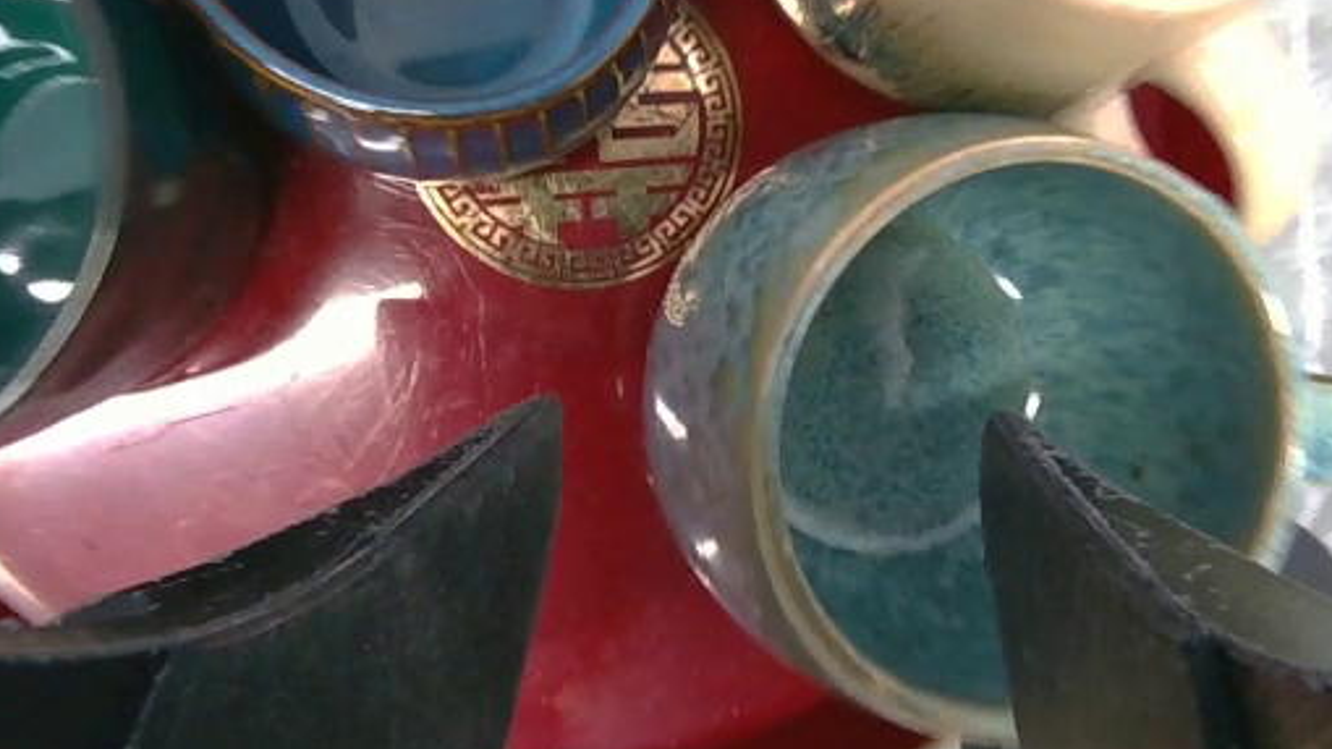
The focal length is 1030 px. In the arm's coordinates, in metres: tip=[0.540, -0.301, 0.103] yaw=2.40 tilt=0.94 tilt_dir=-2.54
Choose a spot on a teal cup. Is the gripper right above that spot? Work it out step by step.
Teal cup: pixel (1024, 381)
Going straight down, the gripper lands at: (769, 426)
Offset right in the picture: about 0.072 m
Offset up in the picture: about 0.003 m
Picture right, in the arm's axes = (cos(yaw), sin(yaw)) = (cos(2.40), sin(2.40)) = (-0.737, 0.675)
Picture up, in the arm's axes = (-sin(yaw), cos(yaw)) = (-0.675, -0.737)
Move = offset right * picture right + offset up * picture up = 0.072 * (-0.737, 0.675) + 0.003 * (-0.675, -0.737) = (-0.055, 0.046) m
Target = tip + move = (0.540, -0.301) + (-0.055, 0.046) = (0.485, -0.255) m
Length of the move = sqrt((-0.055)^2 + 0.046^2) = 0.072 m
Lined up (within 0.02 m)? 0.072 >= 0.02, so no
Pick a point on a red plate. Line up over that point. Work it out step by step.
Red plate: pixel (372, 407)
Going straight down, the gripper lands at: (769, 426)
Offset right in the picture: about -0.063 m
Offset up in the picture: about -0.002 m
Picture right, in the arm's axes = (cos(yaw), sin(yaw)) = (cos(2.40), sin(2.40)) = (-0.737, 0.675)
Picture up, in the arm's axes = (-sin(yaw), cos(yaw)) = (-0.675, -0.737)
Move = offset right * picture right + offset up * picture up = -0.063 * (-0.737, 0.675) + (-0.002) * (-0.675, -0.737) = (0.048, -0.041) m
Target = tip + move = (0.540, -0.301) + (0.048, -0.041) = (0.588, -0.342) m
Length of the move = sqrt(0.048^2 + (-0.041)^2) = 0.063 m
Lined up before moving (within 0.02 m)? 0.063 >= 0.02, so no
